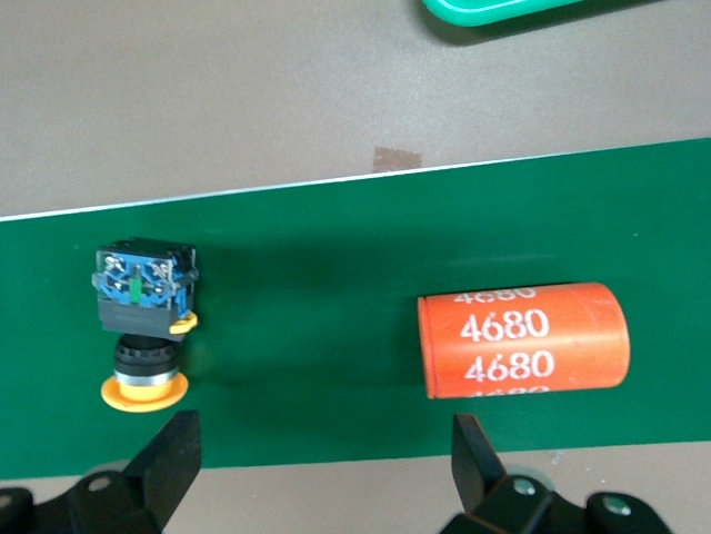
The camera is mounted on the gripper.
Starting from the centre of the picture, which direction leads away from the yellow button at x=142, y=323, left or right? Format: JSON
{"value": "right"}
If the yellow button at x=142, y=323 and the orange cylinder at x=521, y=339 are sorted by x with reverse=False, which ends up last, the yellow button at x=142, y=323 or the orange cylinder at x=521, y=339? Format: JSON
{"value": "the orange cylinder"}
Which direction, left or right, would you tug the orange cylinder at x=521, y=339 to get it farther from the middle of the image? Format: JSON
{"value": "right"}
